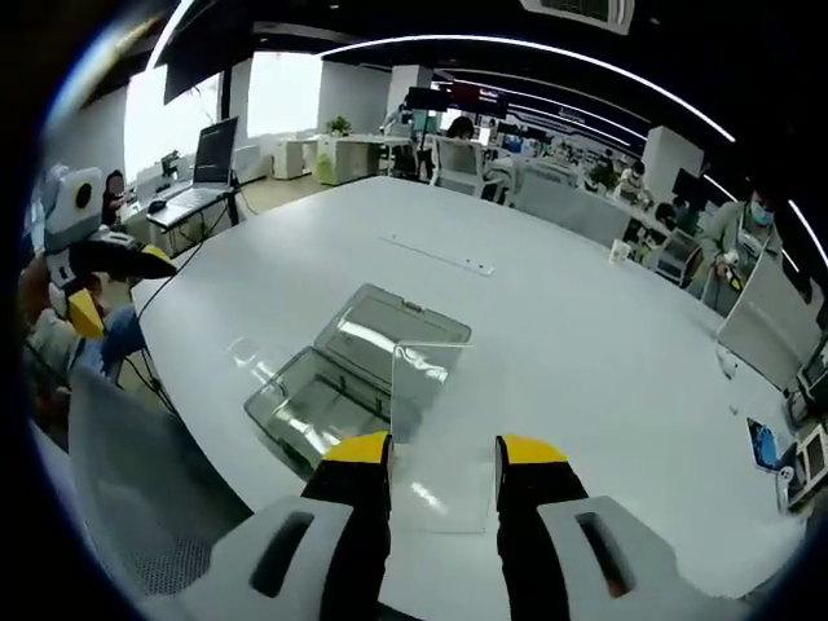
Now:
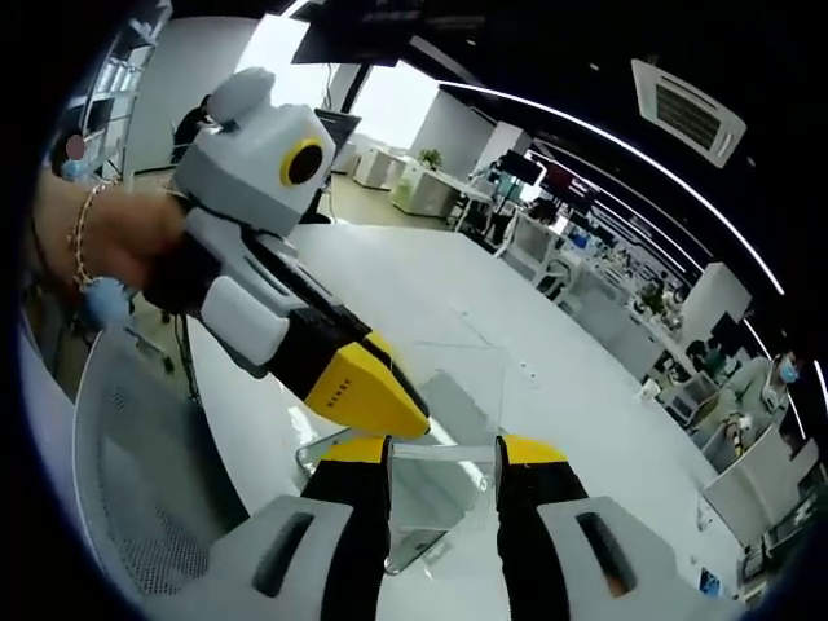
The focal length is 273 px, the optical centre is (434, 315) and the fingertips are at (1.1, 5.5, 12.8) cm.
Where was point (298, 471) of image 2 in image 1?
[263, 428]
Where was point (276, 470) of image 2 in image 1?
[245, 435]
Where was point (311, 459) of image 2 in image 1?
[264, 407]
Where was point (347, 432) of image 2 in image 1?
[297, 364]
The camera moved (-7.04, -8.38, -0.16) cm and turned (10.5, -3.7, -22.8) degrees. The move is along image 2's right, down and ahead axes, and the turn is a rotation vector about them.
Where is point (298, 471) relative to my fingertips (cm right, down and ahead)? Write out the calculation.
Match in image 1: (263, 428)
Lens distortion: too large to triangulate
Estimated depth ≈ 24.8 cm
Right of the camera ≈ -15.7 cm
Down from the camera ≈ 18.0 cm
Offset = (right, down, depth) − fingertips = (-15.7, 18.0, 24.8) − (1.1, 5.5, 12.8) = (-16.8, 12.5, 12.0) cm
Between the fingers? no
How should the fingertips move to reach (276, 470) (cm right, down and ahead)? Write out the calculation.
Match in image 1: (245, 435)
Lens distortion: too large to triangulate
Estimated depth ≈ 23.5 cm
Right of the camera ≈ -18.1 cm
Down from the camera ≈ 17.7 cm
Offset = (right, down, depth) − fingertips = (-18.1, 17.7, 23.5) − (1.1, 5.5, 12.8) = (-19.2, 12.2, 10.7) cm
Between the fingers? no
